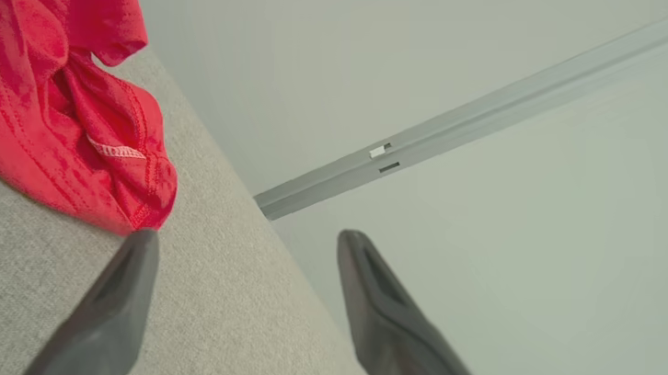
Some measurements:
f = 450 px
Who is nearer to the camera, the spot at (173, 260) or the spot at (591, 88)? The spot at (173, 260)
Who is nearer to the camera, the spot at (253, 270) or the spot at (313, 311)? The spot at (253, 270)
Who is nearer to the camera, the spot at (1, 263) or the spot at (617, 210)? The spot at (1, 263)
